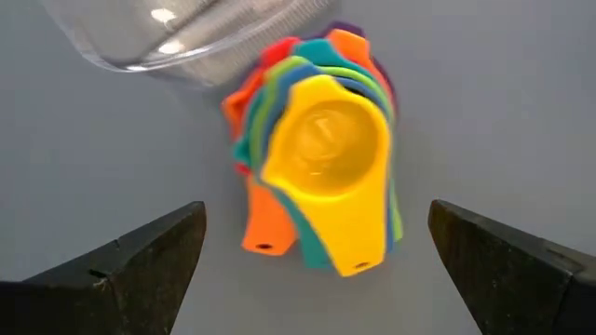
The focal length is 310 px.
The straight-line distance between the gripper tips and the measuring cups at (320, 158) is 3.8 cm.
